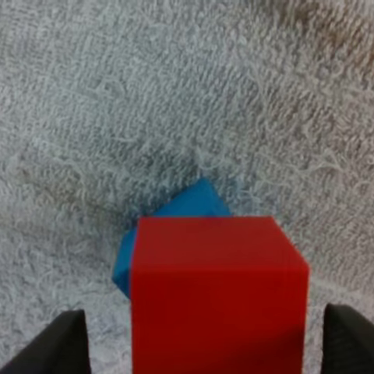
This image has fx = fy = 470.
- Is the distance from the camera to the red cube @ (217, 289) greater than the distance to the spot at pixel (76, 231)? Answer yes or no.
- No.
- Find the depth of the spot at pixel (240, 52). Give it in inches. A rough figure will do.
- 6 in.
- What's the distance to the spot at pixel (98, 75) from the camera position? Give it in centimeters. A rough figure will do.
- 16 cm.
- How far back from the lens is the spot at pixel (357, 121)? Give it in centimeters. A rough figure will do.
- 17 cm.
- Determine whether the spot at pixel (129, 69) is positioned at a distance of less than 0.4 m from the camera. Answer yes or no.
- Yes.
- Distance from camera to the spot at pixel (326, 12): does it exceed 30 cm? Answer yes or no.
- No.
